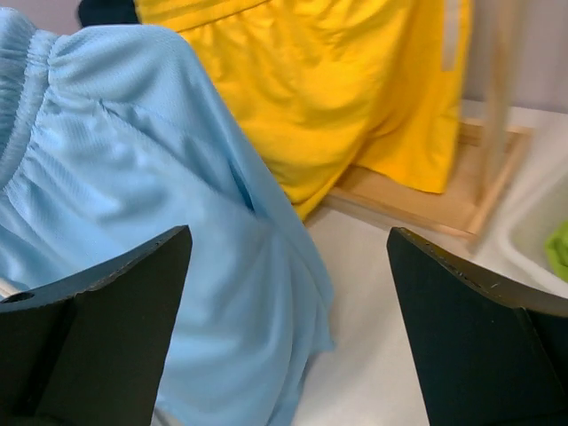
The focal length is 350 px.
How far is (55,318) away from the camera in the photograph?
2.77 inches

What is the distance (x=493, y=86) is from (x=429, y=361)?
1.189 feet

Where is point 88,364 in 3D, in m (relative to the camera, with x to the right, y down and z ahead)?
(-0.046, 0.035, 0.080)

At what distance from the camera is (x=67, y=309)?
0.243 feet

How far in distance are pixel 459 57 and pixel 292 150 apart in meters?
0.276

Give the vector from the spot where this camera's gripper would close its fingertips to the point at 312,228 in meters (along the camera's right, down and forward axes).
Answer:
(0.046, 0.007, 0.475)

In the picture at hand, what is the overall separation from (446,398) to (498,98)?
376 millimetres

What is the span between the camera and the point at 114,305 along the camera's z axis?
91 millimetres

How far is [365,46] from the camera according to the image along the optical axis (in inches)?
18.13

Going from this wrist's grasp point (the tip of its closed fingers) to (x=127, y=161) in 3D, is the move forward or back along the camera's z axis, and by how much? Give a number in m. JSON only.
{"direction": "forward", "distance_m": 0.100}

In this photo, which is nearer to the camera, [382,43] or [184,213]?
[184,213]

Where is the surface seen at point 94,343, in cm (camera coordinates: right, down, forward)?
(-4.6, 3.1, 8.2)

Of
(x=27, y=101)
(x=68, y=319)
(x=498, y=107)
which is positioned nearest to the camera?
(x=68, y=319)

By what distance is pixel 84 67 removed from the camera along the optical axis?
23.0 cm

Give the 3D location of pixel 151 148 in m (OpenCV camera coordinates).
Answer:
(-0.098, -0.048, 0.248)

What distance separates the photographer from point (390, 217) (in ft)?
1.790

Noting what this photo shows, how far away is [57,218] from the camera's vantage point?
0.848ft

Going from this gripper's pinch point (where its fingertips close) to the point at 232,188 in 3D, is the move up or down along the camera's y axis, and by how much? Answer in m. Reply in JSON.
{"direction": "up", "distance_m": 0.038}

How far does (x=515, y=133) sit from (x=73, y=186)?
0.594 metres

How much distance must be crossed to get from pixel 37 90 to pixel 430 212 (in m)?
0.518

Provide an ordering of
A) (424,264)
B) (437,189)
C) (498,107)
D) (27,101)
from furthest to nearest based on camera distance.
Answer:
(437,189) → (498,107) → (27,101) → (424,264)

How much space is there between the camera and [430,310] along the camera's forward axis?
0.107 metres

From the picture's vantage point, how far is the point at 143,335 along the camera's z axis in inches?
4.26

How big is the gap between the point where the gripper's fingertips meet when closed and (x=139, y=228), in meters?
0.161

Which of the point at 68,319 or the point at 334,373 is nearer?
the point at 68,319

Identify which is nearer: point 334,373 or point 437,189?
point 334,373
